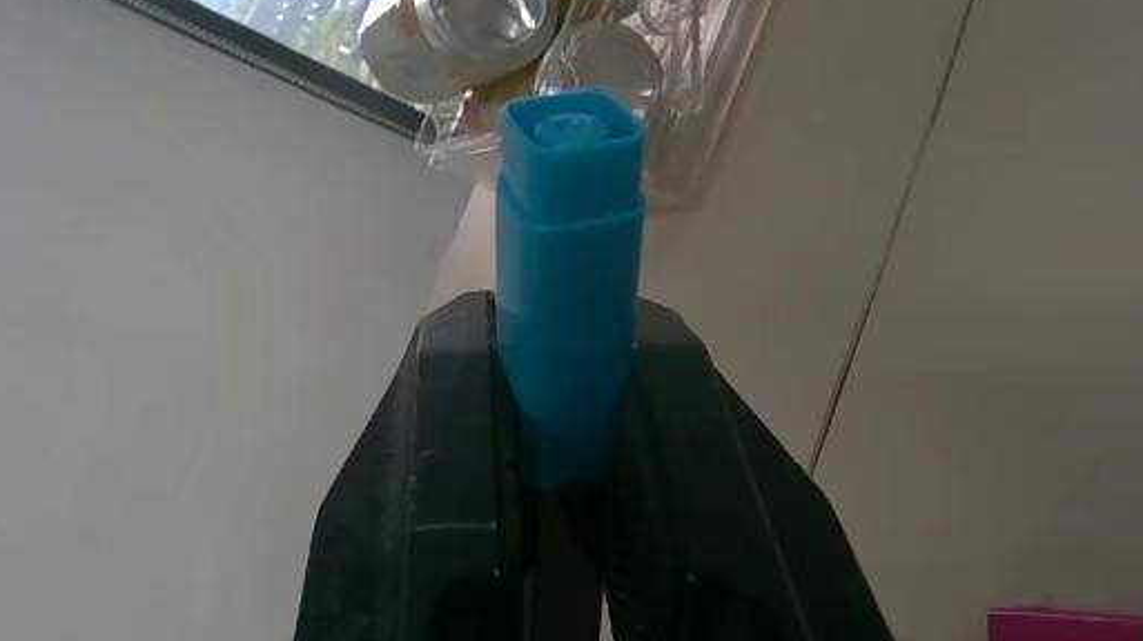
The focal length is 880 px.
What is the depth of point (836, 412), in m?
0.24
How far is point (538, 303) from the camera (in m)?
0.07
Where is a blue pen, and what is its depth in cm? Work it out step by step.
Pixel: (569, 268)
Opposite edges: (562, 486), (572, 90)
Size in pixels = sqrt((572 - 562)^2 + (486 - 90)^2) = 396 px
Actual size ≈ 3.3 cm
Depth = focal length * actual size / size in pixels = 880 * 3.3 / 396 = 7.3 cm
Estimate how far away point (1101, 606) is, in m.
0.16
